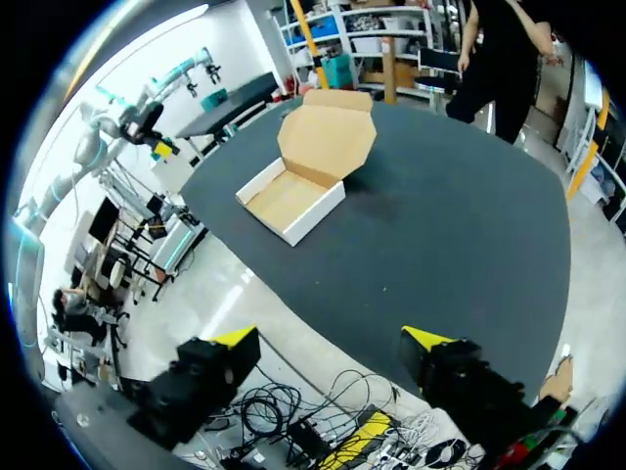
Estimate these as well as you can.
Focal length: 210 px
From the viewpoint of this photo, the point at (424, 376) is 73 mm away.
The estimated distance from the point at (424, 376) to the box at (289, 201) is 402 mm.
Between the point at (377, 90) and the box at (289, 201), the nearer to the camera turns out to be the box at (289, 201).
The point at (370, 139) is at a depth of 302 mm.
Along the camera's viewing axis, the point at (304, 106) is 382 mm out.
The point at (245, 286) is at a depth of 1260 mm.
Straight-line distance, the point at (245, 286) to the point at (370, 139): 1211 mm.
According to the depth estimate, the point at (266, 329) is 1066 mm from the camera.
